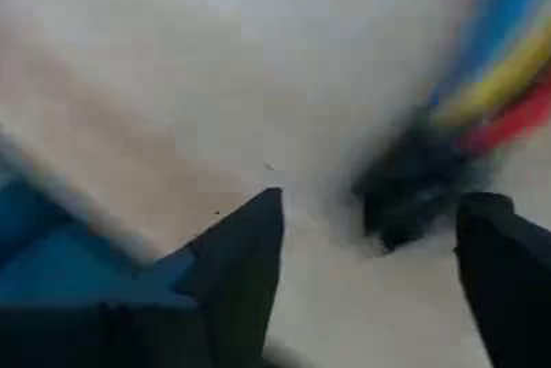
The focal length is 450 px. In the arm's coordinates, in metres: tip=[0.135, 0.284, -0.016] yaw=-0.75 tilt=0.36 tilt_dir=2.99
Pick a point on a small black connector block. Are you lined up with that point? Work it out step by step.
Small black connector block: at (409, 187)
Where the gripper would land: (373, 209)
Error right in the image: about 0.009 m
Error up in the image: about 0.010 m
Image right, in the arm's axes = (cos(yaw), sin(yaw)) = (cos(-0.75), sin(-0.75)) = (0.732, -0.682)
Image up, in the arm's axes = (-sin(yaw), cos(yaw)) = (0.682, 0.732)
Move = error right * image right + error up * image up = 0.009 * (0.732, -0.682) + 0.010 * (0.682, 0.732) = (0.013, 0.001) m
Target = tip + move = (0.135, 0.284) + (0.013, 0.001) = (0.148, 0.285) m
Length of the move = sqrt(0.013^2 + 0.001^2) = 0.013 m
Lined up (within 0.02 m)? 0.013 < 0.02, so yes
